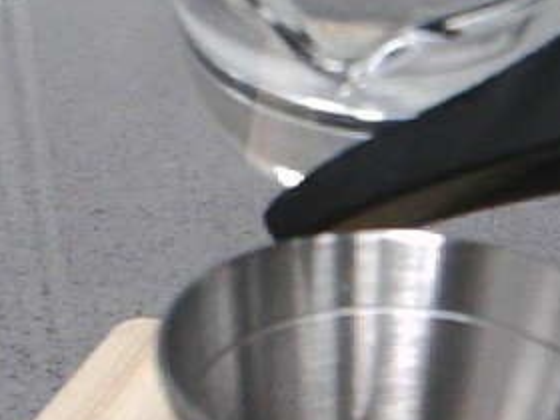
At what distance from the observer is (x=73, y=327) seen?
1.193 ft

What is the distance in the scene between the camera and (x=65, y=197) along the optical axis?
1.551 feet

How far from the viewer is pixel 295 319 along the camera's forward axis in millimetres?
103

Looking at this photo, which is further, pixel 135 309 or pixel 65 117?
pixel 65 117

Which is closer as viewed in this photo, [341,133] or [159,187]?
[341,133]

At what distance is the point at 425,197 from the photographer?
106 millimetres

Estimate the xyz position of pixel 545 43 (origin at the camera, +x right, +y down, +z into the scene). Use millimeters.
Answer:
(27, -17, 101)

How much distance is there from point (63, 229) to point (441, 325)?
35.1cm

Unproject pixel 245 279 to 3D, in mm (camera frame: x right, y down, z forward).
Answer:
(-3, 7, 98)

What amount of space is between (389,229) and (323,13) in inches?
0.94

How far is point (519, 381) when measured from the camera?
107 mm

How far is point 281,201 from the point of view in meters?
0.11

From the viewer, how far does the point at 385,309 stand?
107 millimetres

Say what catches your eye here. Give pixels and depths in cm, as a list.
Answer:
- steel jigger (427, 387): 10.8 cm

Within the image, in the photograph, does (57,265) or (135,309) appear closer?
(135,309)

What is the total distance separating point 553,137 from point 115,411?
21.0 cm

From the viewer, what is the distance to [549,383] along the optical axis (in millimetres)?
106

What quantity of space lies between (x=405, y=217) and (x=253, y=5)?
32mm
